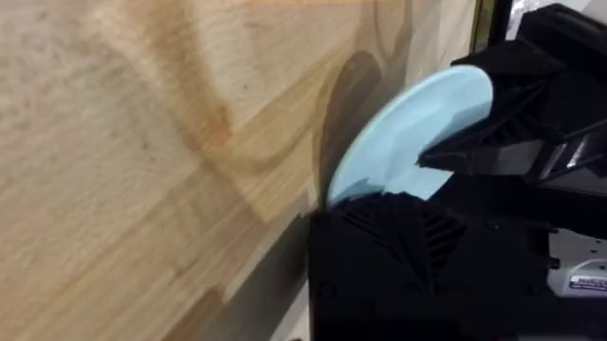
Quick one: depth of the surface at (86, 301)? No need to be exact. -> 72 millimeters.
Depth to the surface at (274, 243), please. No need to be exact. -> 140 millimeters.
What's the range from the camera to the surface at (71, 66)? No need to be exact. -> 61 millimeters.
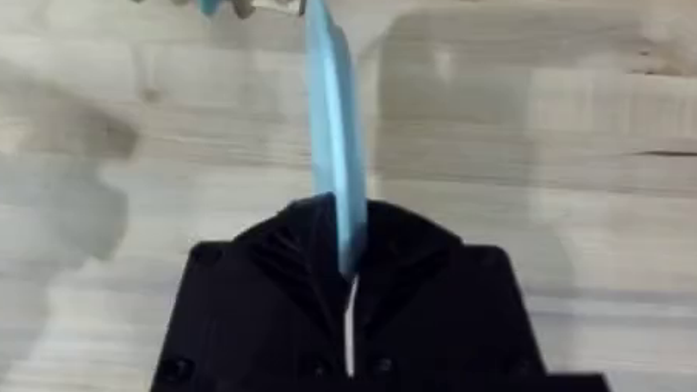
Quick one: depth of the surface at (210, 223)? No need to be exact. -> 460 millimeters.
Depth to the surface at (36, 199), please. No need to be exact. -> 464 millimeters.
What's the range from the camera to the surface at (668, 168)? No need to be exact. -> 431 millimeters.
